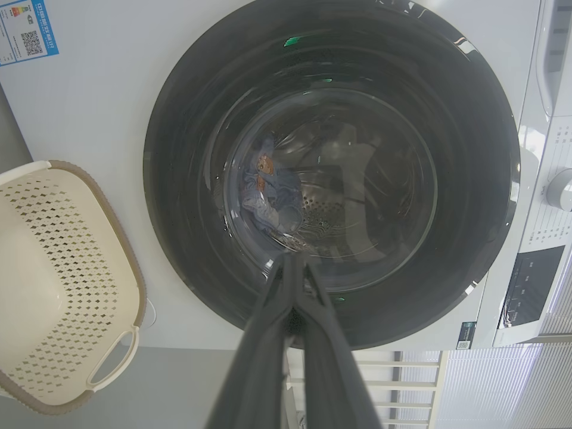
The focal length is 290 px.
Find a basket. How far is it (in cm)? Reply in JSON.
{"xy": [32, 289], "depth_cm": 44.6}
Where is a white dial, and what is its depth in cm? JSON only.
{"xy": [570, 188], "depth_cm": 38.2}
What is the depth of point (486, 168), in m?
0.343
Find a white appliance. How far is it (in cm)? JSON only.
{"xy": [83, 67], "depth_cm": 36.7}
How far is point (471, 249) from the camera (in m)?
0.385
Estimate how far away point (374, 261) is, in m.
0.450
